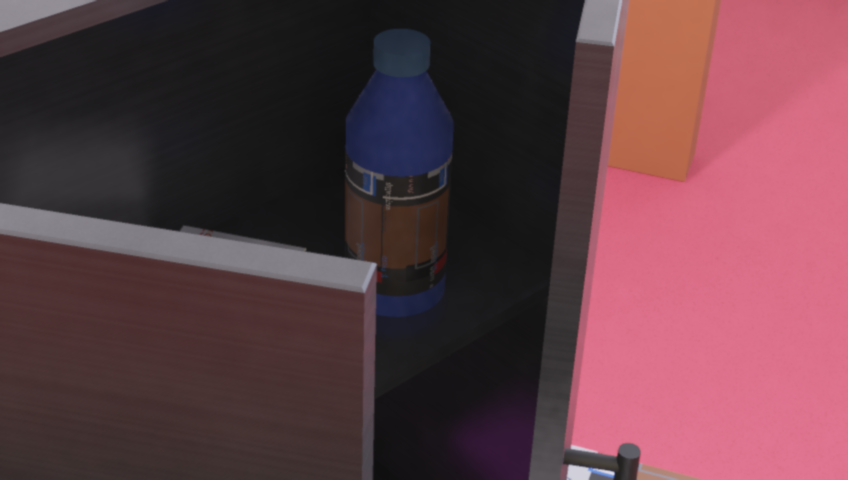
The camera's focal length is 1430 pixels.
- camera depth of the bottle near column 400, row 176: 77.3 cm
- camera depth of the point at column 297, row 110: 90.3 cm
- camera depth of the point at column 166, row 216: 86.5 cm
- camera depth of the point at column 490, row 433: 99.2 cm
